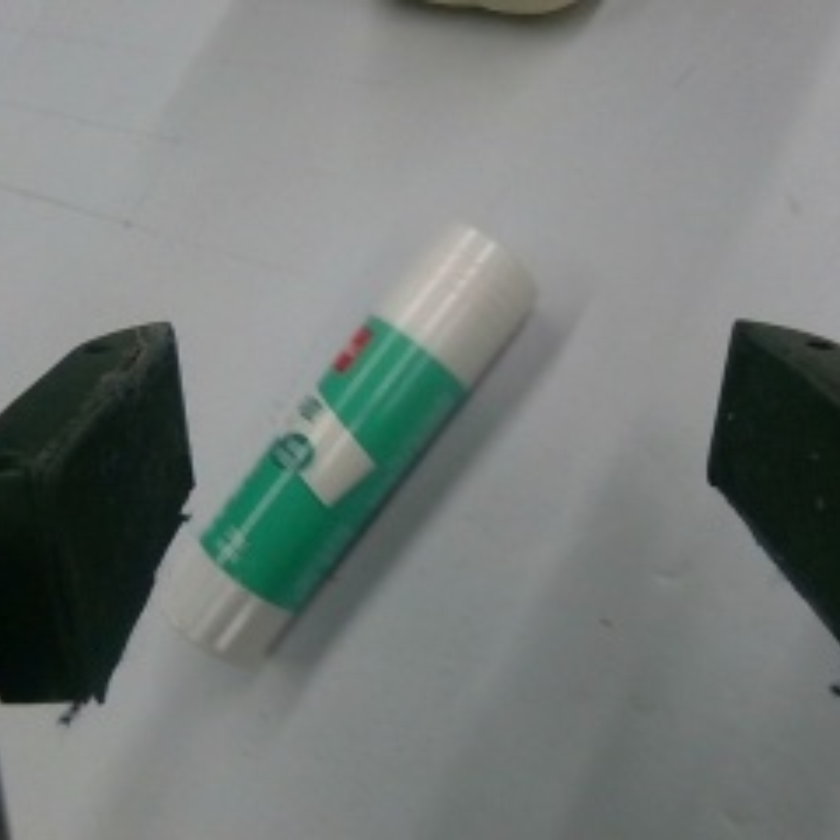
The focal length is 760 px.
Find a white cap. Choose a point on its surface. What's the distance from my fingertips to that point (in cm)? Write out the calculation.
Where the fingertips would meet: at (447, 388), depth ≈ 10.8 cm
White cap: at (218, 614), depth ≈ 14.2 cm
Forward = object depth − fingertip depth = 14.2 − 10.8 = 3.4 cm
Right of the fingertips ≈ -4.1 cm
Down from the fingertips ≈ 4.1 cm
Straight-line distance = √(forward² + right² + down²) = √(3.4² + (-4.1)² + 4.1²) = 6.7 cm
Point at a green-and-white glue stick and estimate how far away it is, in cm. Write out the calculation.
Position in the image: (246, 575)
Opposite edges: (196, 638), (501, 250)
Apparent size = √((501 − 196)² + (638 − 250)²) = 494 px
Real size ≈ 9.4 cm
Distance = focal length × real size ÷ apparent size = 760 × 9.4 ÷ 494 = 14.5 cm
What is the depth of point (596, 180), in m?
0.17
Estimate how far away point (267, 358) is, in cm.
18.7
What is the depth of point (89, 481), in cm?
7.8
